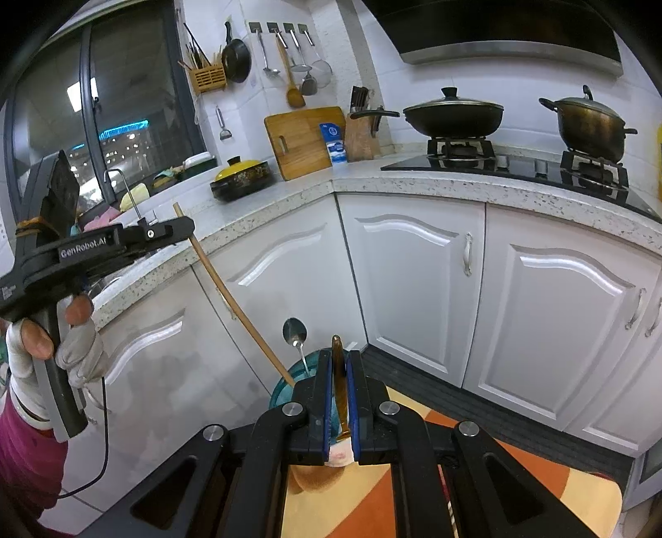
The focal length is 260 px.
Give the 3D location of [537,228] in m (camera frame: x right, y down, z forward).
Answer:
(0.402, -0.129, 0.371)

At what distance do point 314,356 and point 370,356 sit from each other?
0.825 m

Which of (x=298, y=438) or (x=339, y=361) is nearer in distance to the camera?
(x=298, y=438)

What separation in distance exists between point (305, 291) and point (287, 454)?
2.380ft

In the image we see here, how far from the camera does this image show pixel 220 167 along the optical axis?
955 mm

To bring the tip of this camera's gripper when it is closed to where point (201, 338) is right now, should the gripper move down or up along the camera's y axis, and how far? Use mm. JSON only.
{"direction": "down", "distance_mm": 76}

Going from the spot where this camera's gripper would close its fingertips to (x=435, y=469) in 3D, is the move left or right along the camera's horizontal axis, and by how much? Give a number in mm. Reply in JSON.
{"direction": "right", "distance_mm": 25}

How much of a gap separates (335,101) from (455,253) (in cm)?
93.7

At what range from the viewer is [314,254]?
0.766 metres

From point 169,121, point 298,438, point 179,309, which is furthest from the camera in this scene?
point 169,121

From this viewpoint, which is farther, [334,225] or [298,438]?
[334,225]

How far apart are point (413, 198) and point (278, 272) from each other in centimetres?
40.5

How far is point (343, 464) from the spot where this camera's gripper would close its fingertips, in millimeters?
257

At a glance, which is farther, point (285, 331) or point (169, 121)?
point (169, 121)

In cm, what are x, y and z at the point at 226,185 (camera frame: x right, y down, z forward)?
(-38.8, -39.2, 80.6)

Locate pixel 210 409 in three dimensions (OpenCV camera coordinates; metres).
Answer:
(-0.366, 0.343, 0.641)

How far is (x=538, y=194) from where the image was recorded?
1.055 feet

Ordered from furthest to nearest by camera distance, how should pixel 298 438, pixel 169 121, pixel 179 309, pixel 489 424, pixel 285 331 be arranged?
pixel 169 121 → pixel 489 424 → pixel 179 309 → pixel 285 331 → pixel 298 438

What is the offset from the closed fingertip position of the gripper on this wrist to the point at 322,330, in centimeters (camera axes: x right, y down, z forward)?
(-3.8, 9.0, 76.3)

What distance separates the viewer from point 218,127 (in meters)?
0.868

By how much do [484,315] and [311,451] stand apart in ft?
2.163

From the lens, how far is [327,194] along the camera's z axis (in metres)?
0.725

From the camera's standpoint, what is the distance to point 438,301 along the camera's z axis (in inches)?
27.04

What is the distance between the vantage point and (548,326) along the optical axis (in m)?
0.442

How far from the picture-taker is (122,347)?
1.420 ft

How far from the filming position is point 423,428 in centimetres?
6.8

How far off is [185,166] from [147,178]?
194 millimetres
